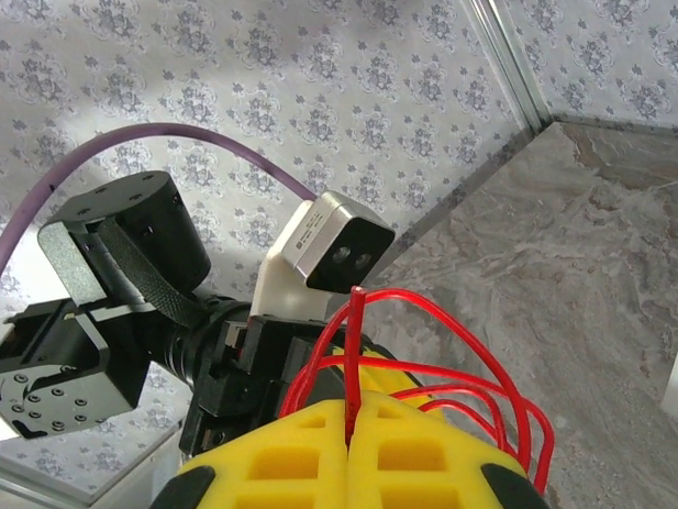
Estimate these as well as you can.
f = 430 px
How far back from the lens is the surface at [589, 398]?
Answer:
37.0 cm
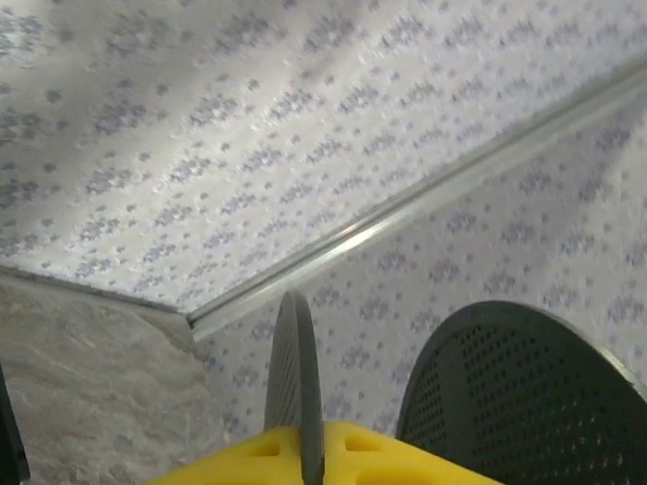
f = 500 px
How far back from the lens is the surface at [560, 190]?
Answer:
79.8 cm
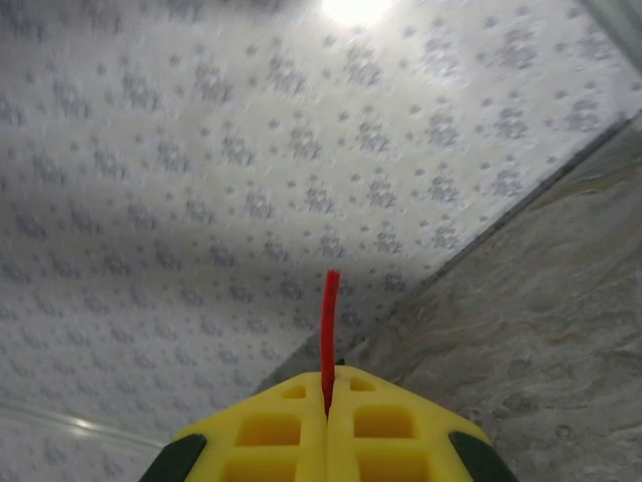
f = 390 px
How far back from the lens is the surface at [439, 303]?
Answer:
58.8 cm
